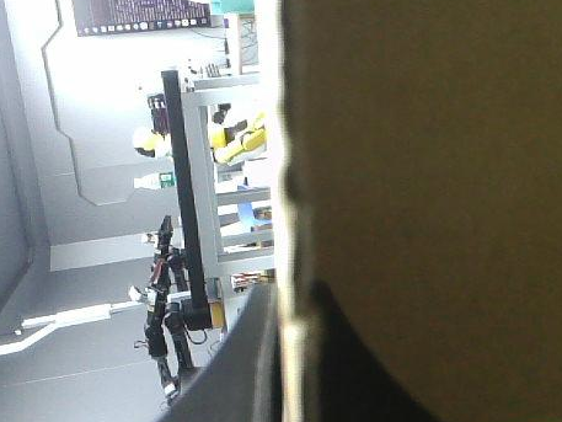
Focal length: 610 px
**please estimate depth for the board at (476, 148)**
The camera is separated from the board at (476, 148) by 0.106 meters.

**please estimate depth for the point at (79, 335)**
The camera is separated from the point at (79, 335) by 4.393 meters.

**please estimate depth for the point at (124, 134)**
The camera is separated from the point at (124, 134) by 4.738 meters.

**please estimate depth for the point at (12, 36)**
The camera is separated from the point at (12, 36) by 4.360 meters.

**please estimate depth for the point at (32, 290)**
The camera is separated from the point at (32, 290) by 4.697 meters.

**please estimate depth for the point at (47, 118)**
The camera is separated from the point at (47, 118) by 4.582 meters.

